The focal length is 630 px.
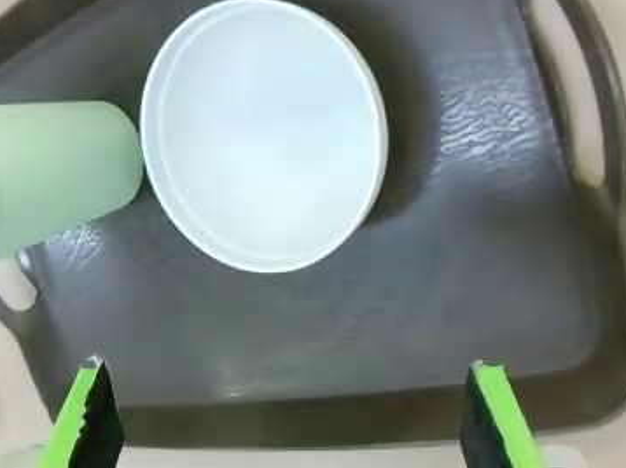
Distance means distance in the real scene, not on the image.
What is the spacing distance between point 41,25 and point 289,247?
0.219m

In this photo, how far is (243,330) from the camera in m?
0.351

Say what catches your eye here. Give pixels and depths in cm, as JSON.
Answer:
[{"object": "white bowl", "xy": [264, 133], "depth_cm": 30.8}]

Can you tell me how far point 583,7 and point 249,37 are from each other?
0.157 meters

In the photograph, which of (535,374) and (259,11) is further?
(535,374)

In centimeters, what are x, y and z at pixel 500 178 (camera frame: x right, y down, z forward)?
(8.2, -2.3, 26.9)

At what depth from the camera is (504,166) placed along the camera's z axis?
0.267m

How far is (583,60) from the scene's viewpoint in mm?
230

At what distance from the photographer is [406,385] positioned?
0.316 metres

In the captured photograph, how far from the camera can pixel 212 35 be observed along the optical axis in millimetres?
276

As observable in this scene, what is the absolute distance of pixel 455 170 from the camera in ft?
0.906

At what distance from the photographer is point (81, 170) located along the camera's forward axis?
0.306 m

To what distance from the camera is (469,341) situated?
294 millimetres

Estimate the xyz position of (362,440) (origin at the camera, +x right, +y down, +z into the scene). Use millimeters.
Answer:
(26, 103, 307)

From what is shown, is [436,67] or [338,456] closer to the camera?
[436,67]

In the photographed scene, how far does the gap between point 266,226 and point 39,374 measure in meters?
0.239

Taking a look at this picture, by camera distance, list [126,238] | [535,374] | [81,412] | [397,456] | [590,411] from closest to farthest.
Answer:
[81,412], [590,411], [535,374], [397,456], [126,238]

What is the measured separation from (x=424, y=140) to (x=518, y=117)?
0.044m
